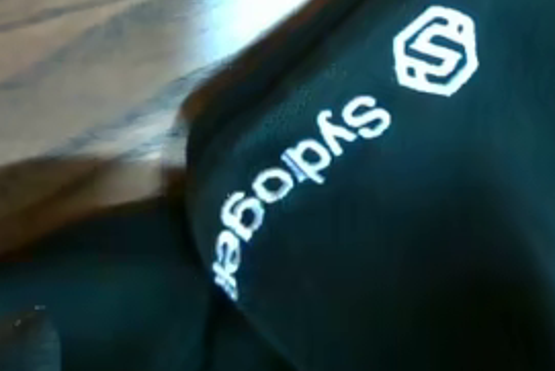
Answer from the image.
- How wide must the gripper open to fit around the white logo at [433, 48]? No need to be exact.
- 17 millimetres
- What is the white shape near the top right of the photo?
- It is a six-sided logo with an S-like shape inside it.
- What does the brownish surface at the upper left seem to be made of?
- Wood, with visible grain
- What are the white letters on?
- On a dark, cloth-like item
